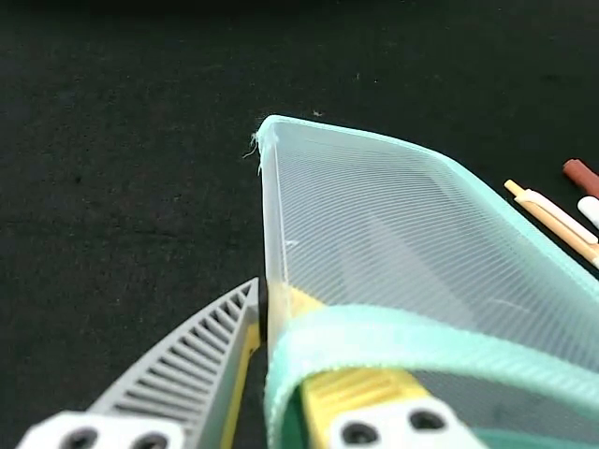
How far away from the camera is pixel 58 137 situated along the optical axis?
0.314 metres

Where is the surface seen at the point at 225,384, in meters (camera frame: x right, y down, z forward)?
(-0.014, 0.037, 0.094)

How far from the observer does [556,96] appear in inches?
12.98

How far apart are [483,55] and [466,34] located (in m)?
0.030

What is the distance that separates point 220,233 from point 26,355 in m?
0.123

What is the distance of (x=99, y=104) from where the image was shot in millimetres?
332

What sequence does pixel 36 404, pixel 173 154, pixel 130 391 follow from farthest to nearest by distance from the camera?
pixel 173 154, pixel 36 404, pixel 130 391

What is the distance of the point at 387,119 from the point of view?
1.048ft

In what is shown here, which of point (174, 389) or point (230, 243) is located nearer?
point (174, 389)

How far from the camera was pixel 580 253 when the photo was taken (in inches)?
9.76

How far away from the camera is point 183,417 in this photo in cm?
8.1

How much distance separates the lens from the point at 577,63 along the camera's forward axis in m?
0.352

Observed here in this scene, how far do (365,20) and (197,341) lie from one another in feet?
1.181

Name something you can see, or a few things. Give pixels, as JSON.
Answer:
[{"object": "pouch", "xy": [393, 243]}]

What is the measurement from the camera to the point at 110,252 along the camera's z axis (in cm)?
26.2

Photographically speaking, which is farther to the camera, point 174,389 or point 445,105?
point 445,105

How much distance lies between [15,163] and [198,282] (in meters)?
0.169

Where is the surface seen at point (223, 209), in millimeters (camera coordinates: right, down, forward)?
(-43, -6, 278)
